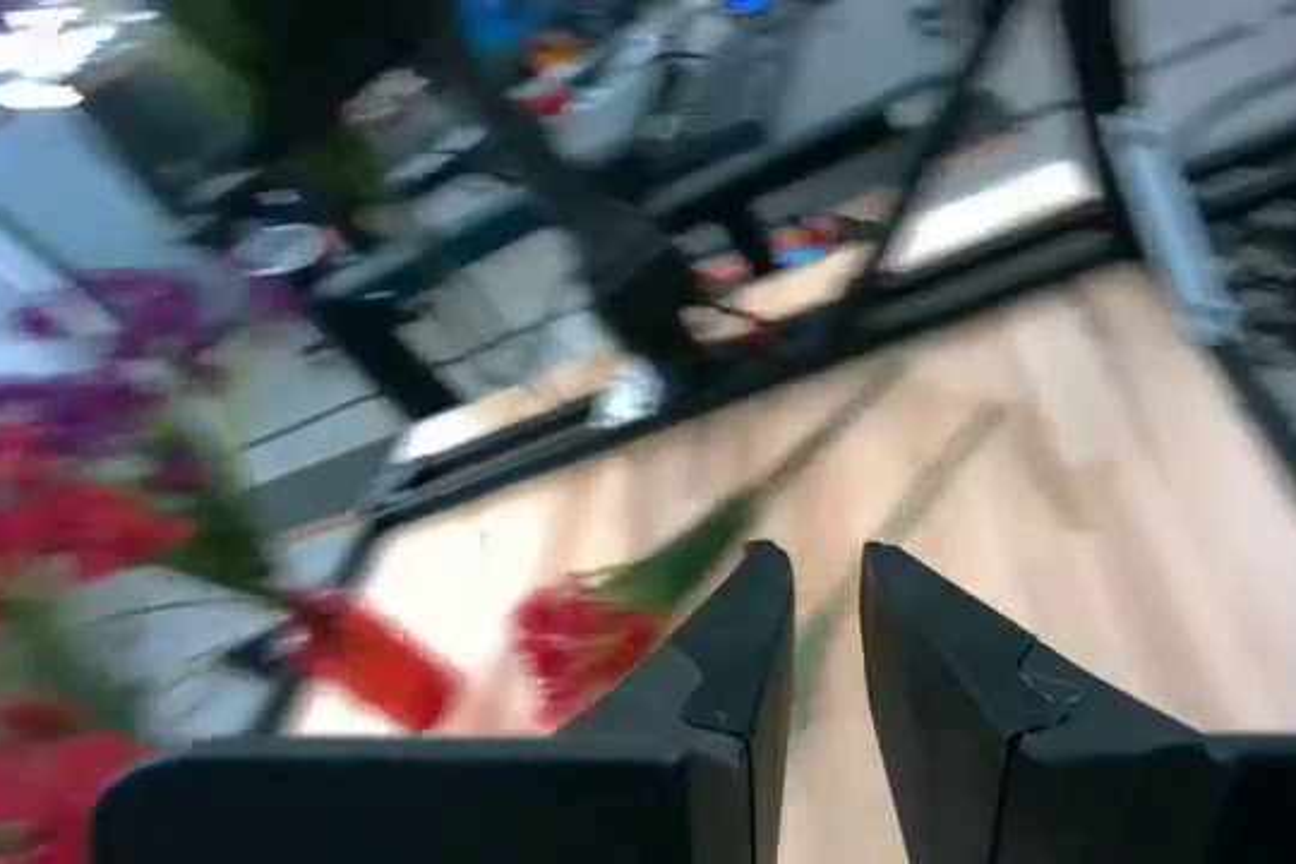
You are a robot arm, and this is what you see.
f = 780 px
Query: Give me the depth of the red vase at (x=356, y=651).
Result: Approximately 50.1 cm.
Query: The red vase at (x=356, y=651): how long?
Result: Approximately 12.2 cm.
